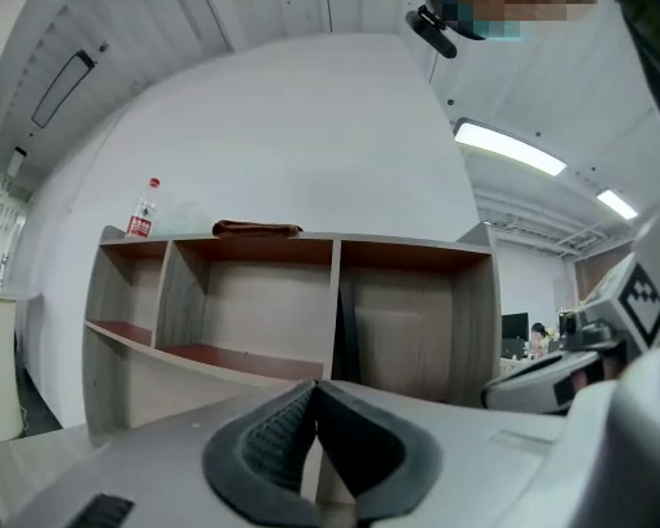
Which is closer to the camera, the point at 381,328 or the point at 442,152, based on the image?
the point at 381,328

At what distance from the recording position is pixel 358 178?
0.464 metres

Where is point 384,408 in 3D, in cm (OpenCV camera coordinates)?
(2.4, 5.9, 6.8)

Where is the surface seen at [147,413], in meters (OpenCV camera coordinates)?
(-0.494, 0.401, 0.307)

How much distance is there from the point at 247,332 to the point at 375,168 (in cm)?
49.2

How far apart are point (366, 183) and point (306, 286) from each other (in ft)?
0.923

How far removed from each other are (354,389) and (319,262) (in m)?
0.316

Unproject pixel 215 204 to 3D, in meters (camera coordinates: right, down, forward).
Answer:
(-0.294, -0.163, 0.456)

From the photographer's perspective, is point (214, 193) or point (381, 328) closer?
point (381, 328)

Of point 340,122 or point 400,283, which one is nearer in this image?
point 400,283

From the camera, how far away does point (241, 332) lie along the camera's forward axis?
0.369 meters

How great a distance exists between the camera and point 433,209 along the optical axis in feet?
1.442

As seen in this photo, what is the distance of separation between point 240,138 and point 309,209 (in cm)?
36.8

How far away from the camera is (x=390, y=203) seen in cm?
44.4

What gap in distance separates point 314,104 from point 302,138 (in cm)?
17.9

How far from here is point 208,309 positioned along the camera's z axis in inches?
15.18

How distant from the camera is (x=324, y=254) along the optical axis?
0.348 m

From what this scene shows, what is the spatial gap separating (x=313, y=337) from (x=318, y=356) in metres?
0.037

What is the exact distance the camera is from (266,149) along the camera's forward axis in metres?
0.505

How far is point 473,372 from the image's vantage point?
0.268 metres

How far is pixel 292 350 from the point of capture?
1.173ft
